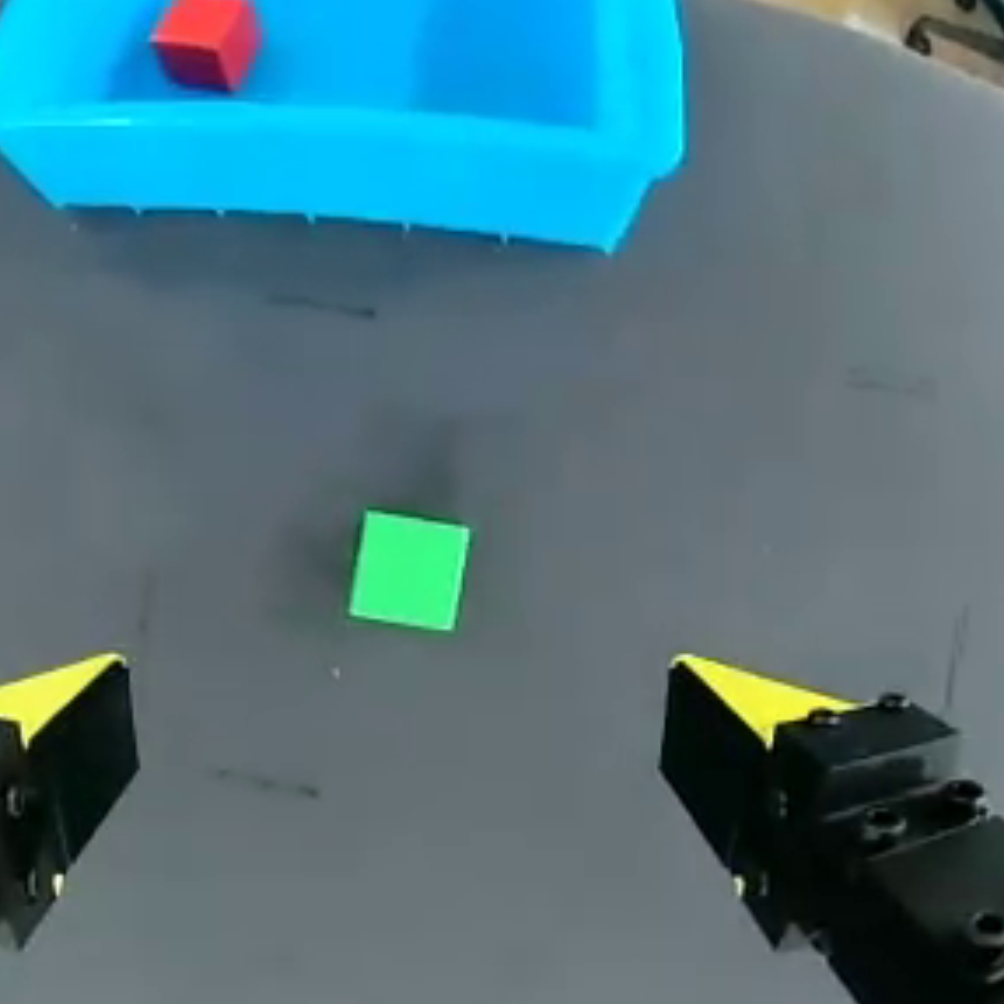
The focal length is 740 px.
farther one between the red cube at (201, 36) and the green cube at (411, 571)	the red cube
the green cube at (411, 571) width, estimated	3.0 cm
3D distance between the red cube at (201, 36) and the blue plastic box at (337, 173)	8.8 cm
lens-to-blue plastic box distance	21.9 cm
